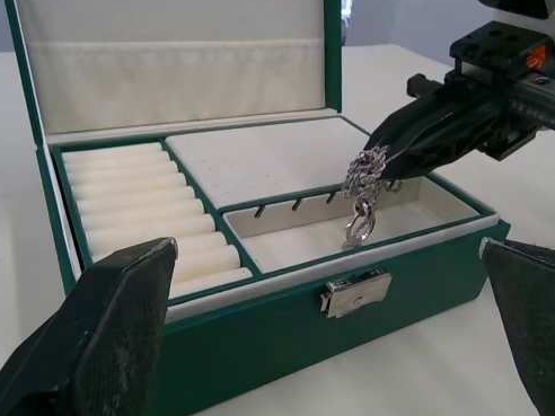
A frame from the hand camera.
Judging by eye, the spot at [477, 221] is 23.1 centimetres from the camera.
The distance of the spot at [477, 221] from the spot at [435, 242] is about 3.1 centimetres.
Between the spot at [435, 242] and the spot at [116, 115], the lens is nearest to the spot at [435, 242].
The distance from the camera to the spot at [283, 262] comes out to 21.6 centimetres.
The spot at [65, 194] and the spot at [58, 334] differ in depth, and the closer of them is the spot at [58, 334].
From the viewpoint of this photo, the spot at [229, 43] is 32.4 centimetres away.
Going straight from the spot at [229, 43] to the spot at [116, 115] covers 9.6 centimetres.
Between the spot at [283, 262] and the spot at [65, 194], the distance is 11.4 centimetres.
